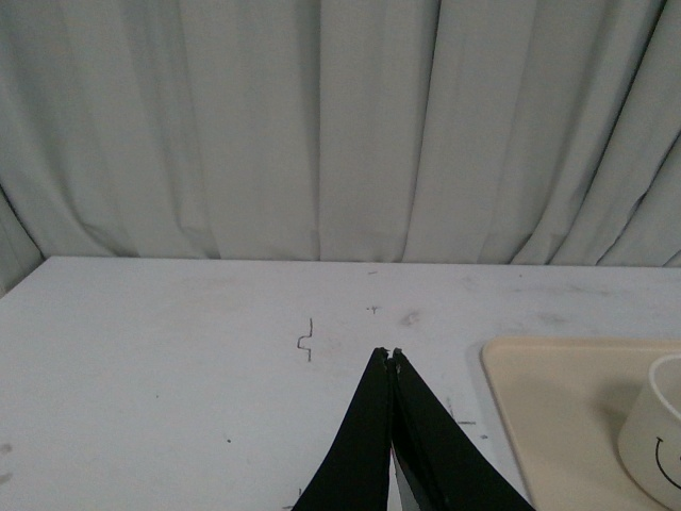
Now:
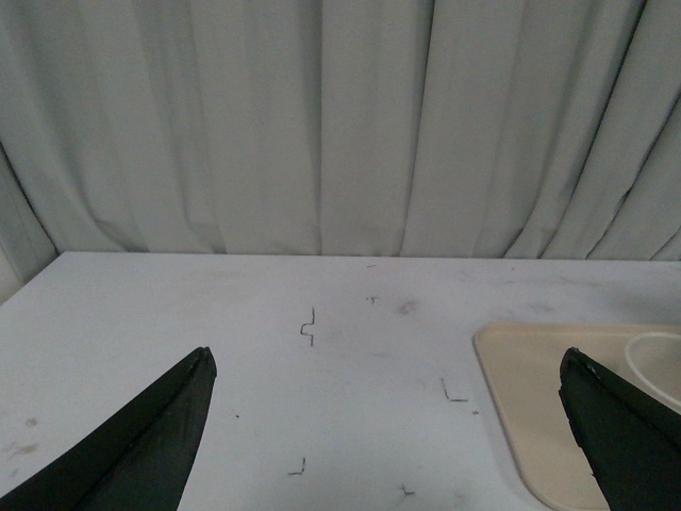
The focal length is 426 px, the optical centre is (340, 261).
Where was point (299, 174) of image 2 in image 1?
[296, 176]
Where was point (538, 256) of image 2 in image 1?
[547, 262]
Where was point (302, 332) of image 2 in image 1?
[299, 346]
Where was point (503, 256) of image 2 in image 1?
[510, 262]
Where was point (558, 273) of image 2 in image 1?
[567, 280]
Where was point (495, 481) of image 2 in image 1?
out of view
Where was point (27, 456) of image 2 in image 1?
out of view
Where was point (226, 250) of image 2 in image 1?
[219, 255]
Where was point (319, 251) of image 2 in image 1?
[318, 257]
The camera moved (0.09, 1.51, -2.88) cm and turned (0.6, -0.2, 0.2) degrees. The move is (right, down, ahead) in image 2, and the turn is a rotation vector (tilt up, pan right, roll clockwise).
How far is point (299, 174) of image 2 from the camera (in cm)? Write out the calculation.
Match in image 1: (296, 176)
Lens distortion: small
Without the rotation = (296, 176) rotated by (-0.6, 0.2, -0.2) degrees = (297, 181)
Disparity in y = 181 - 174 = 7 px, too small to triangulate
Depth by eye ~ 54.9 cm
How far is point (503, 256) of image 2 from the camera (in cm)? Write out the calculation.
Match in image 1: (510, 262)
Lens distortion: small
Without the rotation = (510, 262) rotated by (-0.6, 0.2, -0.2) degrees = (512, 266)
Disparity in y = 266 - 256 = 10 px
Pixels from centre = 266 - 261 = 5 px
Depth = (focal length * move down - pixels from centre * move ahead) / disparity = (426 * 1.51 - 5 * (-2.88)) / 10 = (643.26 - (-14.4)) / 10 = 657.66 / 10 = 65.8 cm
